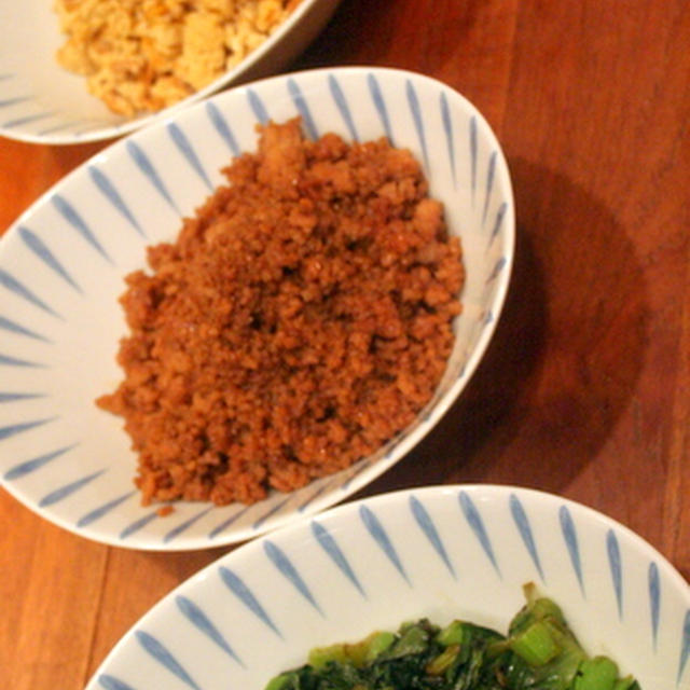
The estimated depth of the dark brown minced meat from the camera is 368 millimetres.
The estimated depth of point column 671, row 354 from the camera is 354 millimetres.
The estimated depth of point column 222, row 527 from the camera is 355 millimetres.
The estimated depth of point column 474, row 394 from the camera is 372 millimetres.
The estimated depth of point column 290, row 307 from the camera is 367 millimetres.
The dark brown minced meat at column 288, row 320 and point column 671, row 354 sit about 95 millimetres from each other.
